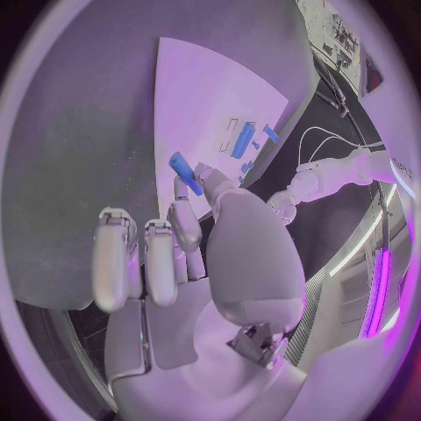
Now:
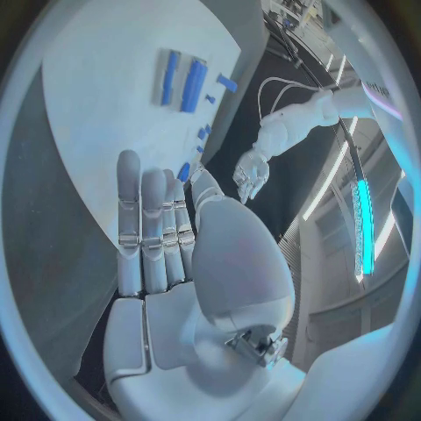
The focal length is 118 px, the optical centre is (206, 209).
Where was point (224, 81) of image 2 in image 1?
[268, 131]
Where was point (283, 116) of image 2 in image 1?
[318, 167]
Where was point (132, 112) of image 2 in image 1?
[200, 153]
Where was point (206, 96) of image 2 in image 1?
[252, 142]
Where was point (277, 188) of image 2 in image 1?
[307, 234]
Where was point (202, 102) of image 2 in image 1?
[248, 147]
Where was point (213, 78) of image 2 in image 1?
[260, 129]
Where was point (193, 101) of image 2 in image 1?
[241, 150]
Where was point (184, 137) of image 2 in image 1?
[230, 170]
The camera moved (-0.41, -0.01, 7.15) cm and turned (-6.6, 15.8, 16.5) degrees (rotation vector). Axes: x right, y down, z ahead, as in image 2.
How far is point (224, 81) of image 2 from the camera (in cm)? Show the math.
Match in image 1: (268, 131)
Lens distortion: too large to triangulate
Depth ≈ 19.6 cm
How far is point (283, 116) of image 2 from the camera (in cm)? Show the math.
Match in image 1: (318, 167)
Lens distortion: too large to triangulate
Depth ≈ 29.5 cm
